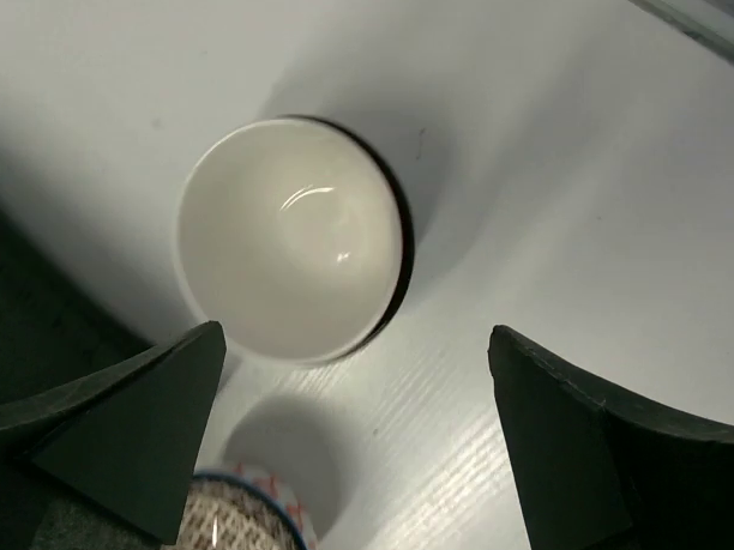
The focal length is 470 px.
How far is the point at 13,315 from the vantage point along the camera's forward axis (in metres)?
0.338

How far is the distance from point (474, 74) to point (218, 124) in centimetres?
16.7

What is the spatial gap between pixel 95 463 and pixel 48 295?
0.298 metres

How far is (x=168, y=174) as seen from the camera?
0.327m

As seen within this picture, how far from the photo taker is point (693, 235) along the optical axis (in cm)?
24.6

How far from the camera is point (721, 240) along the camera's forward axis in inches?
9.56

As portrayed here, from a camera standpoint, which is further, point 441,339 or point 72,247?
point 72,247

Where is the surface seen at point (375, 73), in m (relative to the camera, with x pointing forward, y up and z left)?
(0.283, 0.121, -0.005)

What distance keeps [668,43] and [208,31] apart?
0.273m

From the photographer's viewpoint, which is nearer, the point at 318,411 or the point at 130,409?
the point at 130,409

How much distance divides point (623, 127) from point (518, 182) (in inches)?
2.37

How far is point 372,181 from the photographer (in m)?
0.229

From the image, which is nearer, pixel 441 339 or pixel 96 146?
pixel 441 339

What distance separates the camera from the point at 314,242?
0.303 m

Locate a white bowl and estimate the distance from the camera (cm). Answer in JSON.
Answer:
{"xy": [289, 237], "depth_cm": 30.7}

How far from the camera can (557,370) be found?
0.336ft

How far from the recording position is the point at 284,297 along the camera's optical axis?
28.3 centimetres

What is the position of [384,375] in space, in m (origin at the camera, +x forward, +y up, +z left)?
(0.298, -0.064, -0.011)
